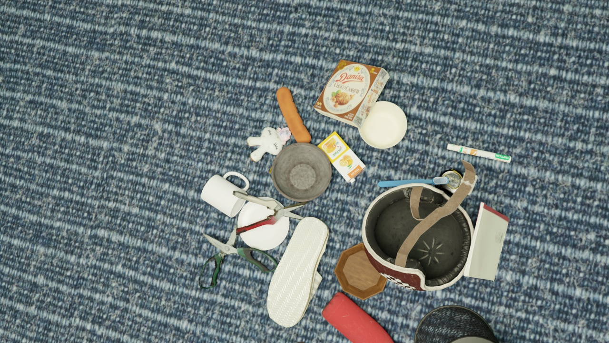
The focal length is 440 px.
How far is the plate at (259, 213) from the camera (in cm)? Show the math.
Edges: (264, 196), (264, 250)
Real span across the line of sight ≈ 13.8 cm
Span in the image = 250 − 196 = 54 px
Depth = focal length × real span ÷ span in the image = 440 × 13.8 ÷ 54 = 112.4 cm
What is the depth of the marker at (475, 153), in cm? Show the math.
Edges: (447, 146), (511, 160)
Real span across the line of sight ≈ 15.8 cm
Span in the image = √((511 − 447)² + (160 − 146)²) = 66 px
Depth = focal length × real span ÷ span in the image = 440 × 15.8 ÷ 66 = 105.3 cm
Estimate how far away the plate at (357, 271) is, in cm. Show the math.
Edges: (343, 251), (372, 296)
Real span across the line of sight ≈ 12.9 cm
Span in the image = √((372 − 343)² + (296 − 251)²) = 54 px
Depth = focal length × real span ÷ span in the image = 440 × 12.9 ÷ 54 = 105.1 cm
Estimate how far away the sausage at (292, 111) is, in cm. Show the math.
Edges: (279, 88), (305, 142)
Real span across the line of sight ≈ 15.5 cm
Span in the image = √((305 − 279)² + (142 − 88)²) = 60 px
Depth = focal length × real span ÷ span in the image = 440 × 15.5 ÷ 60 = 113.7 cm
